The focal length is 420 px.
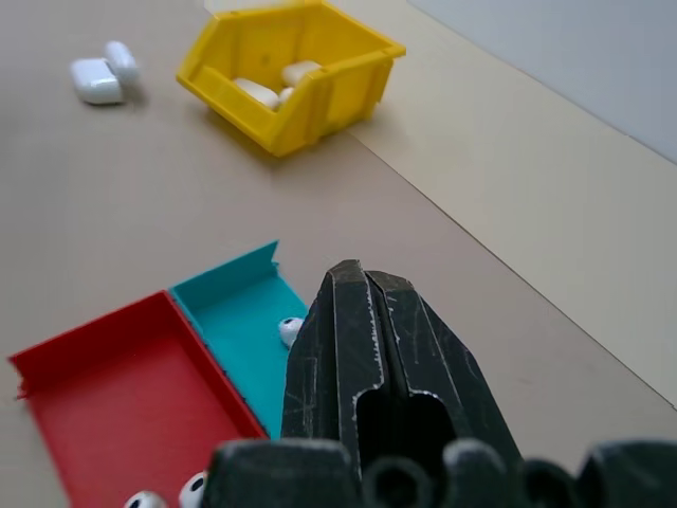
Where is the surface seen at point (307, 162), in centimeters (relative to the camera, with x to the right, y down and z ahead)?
(-2.3, -7.6, 35.2)

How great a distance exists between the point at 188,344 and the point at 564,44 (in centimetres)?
61.6

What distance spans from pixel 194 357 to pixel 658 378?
29.8cm

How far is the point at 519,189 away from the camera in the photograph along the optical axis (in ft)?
1.30

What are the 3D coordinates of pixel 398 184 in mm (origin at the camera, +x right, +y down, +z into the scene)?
(55, -58, 360)

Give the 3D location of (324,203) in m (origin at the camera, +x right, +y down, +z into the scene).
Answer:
(-0.008, -0.037, 0.321)

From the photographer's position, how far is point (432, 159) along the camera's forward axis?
0.40m

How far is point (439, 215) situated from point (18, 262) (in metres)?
0.29

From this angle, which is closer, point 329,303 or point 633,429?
point 329,303

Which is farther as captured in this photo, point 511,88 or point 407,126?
point 511,88

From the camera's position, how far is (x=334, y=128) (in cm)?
38.4

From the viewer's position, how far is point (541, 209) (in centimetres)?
38.2

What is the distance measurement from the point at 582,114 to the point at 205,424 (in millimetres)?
599

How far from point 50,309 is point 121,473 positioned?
0.317 ft

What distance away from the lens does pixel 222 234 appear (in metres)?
0.28

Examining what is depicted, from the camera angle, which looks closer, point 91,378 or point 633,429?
point 91,378

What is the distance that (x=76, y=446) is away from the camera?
175mm

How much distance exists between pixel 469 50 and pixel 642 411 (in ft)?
1.78

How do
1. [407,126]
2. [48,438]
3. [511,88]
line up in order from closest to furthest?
[48,438] < [407,126] < [511,88]

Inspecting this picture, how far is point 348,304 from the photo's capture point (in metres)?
0.07

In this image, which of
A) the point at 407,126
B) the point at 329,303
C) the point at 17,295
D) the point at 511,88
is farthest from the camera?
the point at 511,88

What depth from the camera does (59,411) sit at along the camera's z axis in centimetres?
18.2

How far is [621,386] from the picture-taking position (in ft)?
0.88
